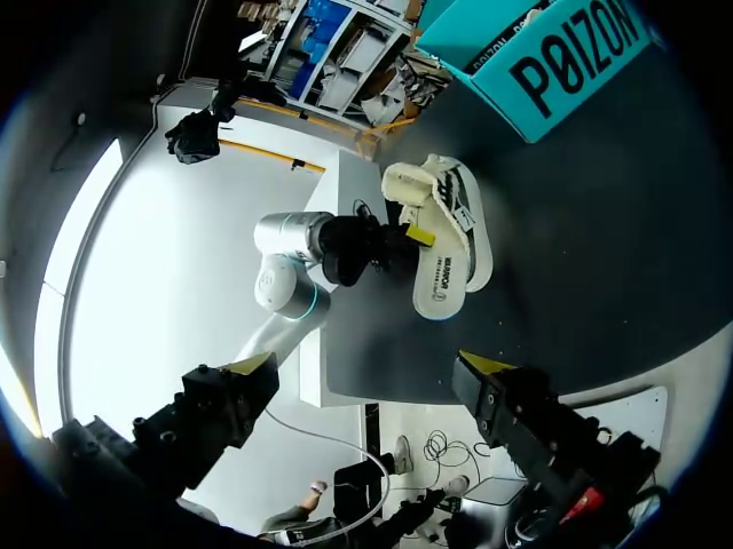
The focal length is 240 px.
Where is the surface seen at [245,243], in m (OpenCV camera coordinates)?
(-0.902, -0.219, 1.623)

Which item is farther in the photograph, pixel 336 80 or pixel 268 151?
pixel 336 80

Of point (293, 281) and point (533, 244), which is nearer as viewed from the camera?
point (533, 244)

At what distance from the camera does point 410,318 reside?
45.9 cm

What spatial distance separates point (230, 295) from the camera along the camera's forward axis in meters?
1.467

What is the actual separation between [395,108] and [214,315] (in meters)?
2.509

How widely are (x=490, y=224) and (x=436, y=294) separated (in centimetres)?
14.8

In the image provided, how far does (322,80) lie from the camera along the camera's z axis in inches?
64.44

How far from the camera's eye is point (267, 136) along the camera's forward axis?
6.156 feet

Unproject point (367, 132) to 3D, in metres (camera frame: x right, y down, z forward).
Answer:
(-0.003, -1.366, 2.061)

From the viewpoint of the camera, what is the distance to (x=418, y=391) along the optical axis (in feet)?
1.298

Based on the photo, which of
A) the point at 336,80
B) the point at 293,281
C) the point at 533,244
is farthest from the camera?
the point at 336,80

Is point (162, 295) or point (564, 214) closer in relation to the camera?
point (564, 214)

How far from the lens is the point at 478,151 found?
366 mm

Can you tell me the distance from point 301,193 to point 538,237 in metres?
1.958

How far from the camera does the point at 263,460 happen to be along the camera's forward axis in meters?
1.149

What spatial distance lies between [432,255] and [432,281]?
0.134ft

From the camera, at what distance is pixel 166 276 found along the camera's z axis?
1.244 m

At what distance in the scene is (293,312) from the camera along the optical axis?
1.429ft

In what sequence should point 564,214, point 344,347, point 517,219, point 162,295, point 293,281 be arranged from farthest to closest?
point 162,295
point 344,347
point 293,281
point 517,219
point 564,214

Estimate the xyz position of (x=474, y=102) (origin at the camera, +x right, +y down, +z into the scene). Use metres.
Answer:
(0.225, -0.357, 0.374)

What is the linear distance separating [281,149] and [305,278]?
201.9 cm

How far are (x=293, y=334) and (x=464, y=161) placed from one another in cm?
47.8
